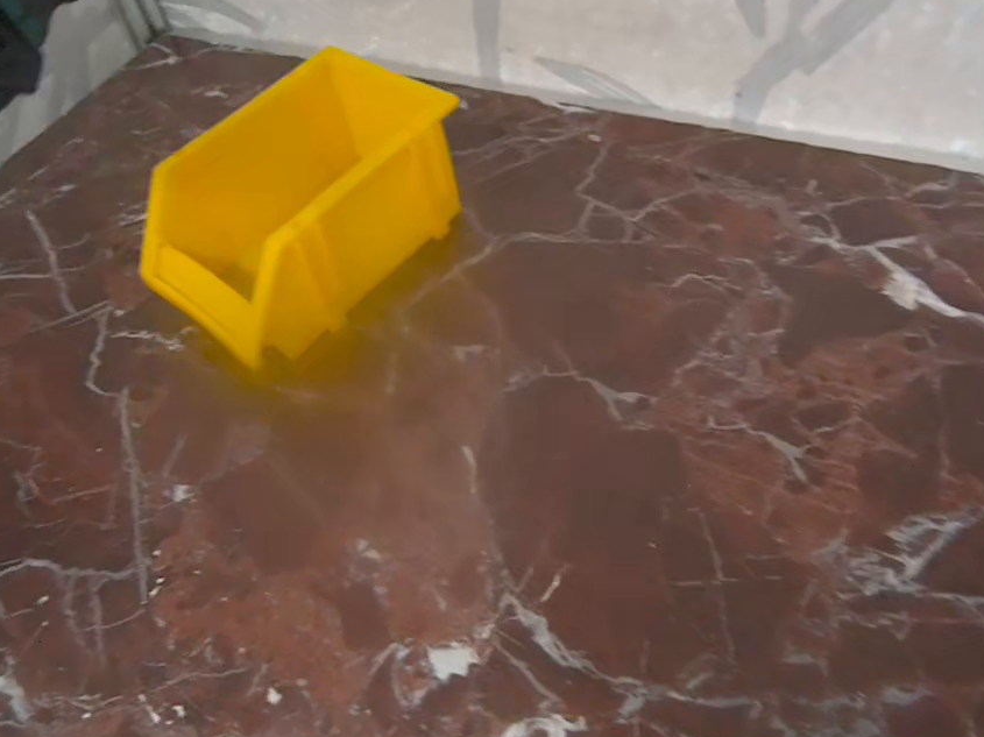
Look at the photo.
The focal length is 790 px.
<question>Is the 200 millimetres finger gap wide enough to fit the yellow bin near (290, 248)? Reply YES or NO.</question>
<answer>YES</answer>
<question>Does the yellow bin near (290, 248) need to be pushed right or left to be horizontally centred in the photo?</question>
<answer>right</answer>
